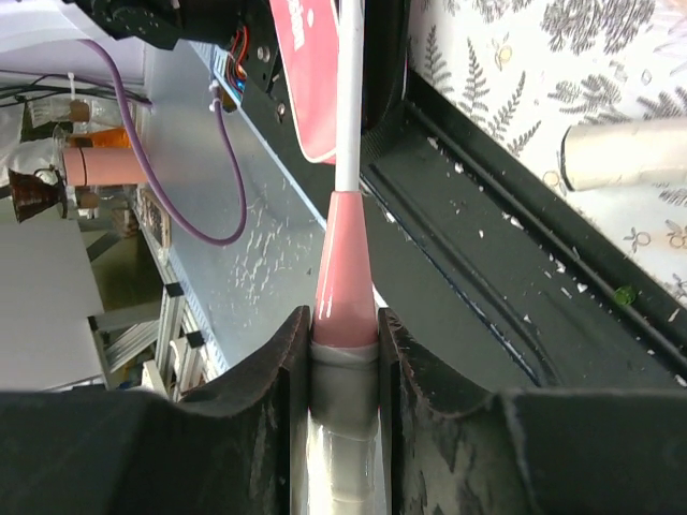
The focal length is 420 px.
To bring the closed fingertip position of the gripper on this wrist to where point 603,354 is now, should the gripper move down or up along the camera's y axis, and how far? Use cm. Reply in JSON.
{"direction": "down", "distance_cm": 2.8}

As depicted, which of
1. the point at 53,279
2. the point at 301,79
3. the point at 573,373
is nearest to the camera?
the point at 573,373

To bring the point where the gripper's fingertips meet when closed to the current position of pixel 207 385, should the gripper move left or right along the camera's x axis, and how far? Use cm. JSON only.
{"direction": "left", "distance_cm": 2.5}

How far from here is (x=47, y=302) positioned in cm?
205.1

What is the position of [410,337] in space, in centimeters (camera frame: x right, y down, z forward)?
(1.6, 2.0, 10.9)

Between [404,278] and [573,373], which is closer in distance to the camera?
[573,373]

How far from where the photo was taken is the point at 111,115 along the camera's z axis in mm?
817

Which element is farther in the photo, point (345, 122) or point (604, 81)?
point (604, 81)

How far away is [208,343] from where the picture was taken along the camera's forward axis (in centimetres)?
66.9

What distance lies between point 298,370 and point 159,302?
2.575 metres

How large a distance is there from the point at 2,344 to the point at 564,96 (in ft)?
7.678

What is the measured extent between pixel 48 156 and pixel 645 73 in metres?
1.450

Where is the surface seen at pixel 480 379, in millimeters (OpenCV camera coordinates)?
(86, 76, 271)

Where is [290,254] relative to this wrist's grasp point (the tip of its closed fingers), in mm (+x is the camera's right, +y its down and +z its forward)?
(-57, -27, 281)

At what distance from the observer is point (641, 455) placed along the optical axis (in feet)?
0.099

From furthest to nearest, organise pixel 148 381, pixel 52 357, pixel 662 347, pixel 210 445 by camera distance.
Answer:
pixel 52 357
pixel 148 381
pixel 662 347
pixel 210 445

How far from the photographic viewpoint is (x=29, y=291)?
6.686ft

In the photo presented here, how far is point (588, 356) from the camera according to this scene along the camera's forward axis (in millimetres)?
218

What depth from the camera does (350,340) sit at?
4.75 inches

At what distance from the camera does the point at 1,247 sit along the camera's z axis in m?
2.108

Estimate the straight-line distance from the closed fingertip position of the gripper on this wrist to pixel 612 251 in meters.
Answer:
0.143

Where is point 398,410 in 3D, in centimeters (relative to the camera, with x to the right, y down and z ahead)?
(1.0, 2.8, 8.0)

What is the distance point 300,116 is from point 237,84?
0.670 feet

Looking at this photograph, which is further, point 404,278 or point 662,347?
point 404,278

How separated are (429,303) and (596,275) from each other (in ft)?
0.362

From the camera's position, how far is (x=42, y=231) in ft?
7.529

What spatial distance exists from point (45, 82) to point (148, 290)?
83.96 inches
